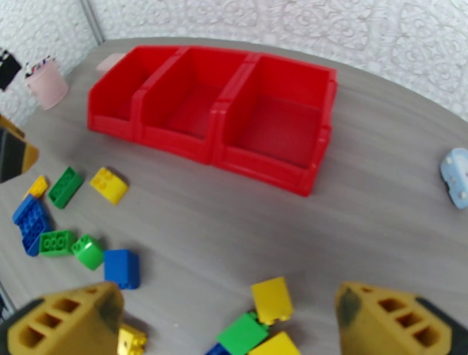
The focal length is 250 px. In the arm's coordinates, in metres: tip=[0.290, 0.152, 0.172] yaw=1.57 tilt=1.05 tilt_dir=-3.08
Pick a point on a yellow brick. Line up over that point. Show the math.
Yellow brick: pixel (272, 298)
Where the gripper would land: (252, 310)
Offset right in the picture ≈ 0.019 m
Offset up in the picture ≈ 0.010 m
Picture right, in the arm's axes = (cos(yaw), sin(yaw)) = (cos(1.57), sin(1.57)) = (0.001, 1.000)
Picture up, in the arm's axes = (-sin(yaw), cos(yaw)) = (-1.000, 0.001)
Move = offset right × picture right + offset up × picture up = 0.019 × (0.001, 1.000) + 0.010 × (-1.000, 0.001) = (-0.010, 0.019) m
Goal = tip + move = (0.290, 0.152) + (-0.010, 0.019) = (0.280, 0.171) m
Distance to move = √((-0.010)² + 0.019²) = 0.021 m
Lined up already (within 0.02 m)? 0.021 ≥ 0.02, so no
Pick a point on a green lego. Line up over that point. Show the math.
Green lego: pixel (62, 191)
Where the gripper would land: (252, 310)
Offset right in the picture ≈ -0.281 m
Offset up in the picture ≈ 0.142 m
Picture right, in the arm's axes = (cos(yaw), sin(yaw)) = (cos(1.57), sin(1.57)) = (0.001, 1.000)
Picture up, in the arm's axes = (-sin(yaw), cos(yaw)) = (-1.000, 0.001)
Move = offset right × picture right + offset up × picture up = -0.281 × (0.001, 1.000) + 0.142 × (-1.000, 0.001) = (-0.142, -0.281) m
Goal = tip + move = (0.290, 0.152) + (-0.142, -0.281) = (0.148, -0.129) m
Distance to move = √((-0.142)² + (-0.281)²) = 0.315 m
Lined up already (within 0.02 m)? 0.315 ≥ 0.02, so no
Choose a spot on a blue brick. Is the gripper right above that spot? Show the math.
Blue brick: pixel (120, 263)
Where the gripper would land: (252, 310)
Offset right in the picture ≈ -0.139 m
Offset up in the picture ≈ 0.043 m
Picture right, in the arm's axes = (cos(yaw), sin(yaw)) = (cos(1.57), sin(1.57)) = (0.001, 1.000)
Picture up, in the arm's axes = (-sin(yaw), cos(yaw)) = (-1.000, 0.001)
Move = offset right × picture right + offset up × picture up = -0.139 × (0.001, 1.000) + 0.043 × (-1.000, 0.001) = (-0.043, -0.139) m
Goal = tip + move = (0.290, 0.152) + (-0.043, -0.139) = (0.247, 0.013) m
Distance to move = √((-0.043)² + (-0.139)²) = 0.145 m
Lined up (within 0.02 m)? 0.145 ≥ 0.02, so no
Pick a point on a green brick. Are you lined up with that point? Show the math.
Green brick: pixel (54, 243)
Where the gripper would land: (252, 310)
Offset right in the picture ≈ -0.274 m
Offset up in the picture ≈ 0.060 m
Picture right, in the arm's axes = (cos(yaw), sin(yaw)) = (cos(1.57), sin(1.57)) = (0.001, 1.000)
Picture up, in the arm's axes = (-sin(yaw), cos(yaw)) = (-1.000, 0.001)
Move = offset right × picture right + offset up × picture up = -0.274 × (0.001, 1.000) + 0.060 × (-1.000, 0.001) = (-0.060, -0.274) m
Goal = tip + move = (0.290, 0.152) + (-0.060, -0.274) = (0.230, -0.122) m
Distance to move = √((-0.060)² + (-0.274)²) = 0.280 m
Lined up (within 0.02 m)? 0.280 ≥ 0.02, so no
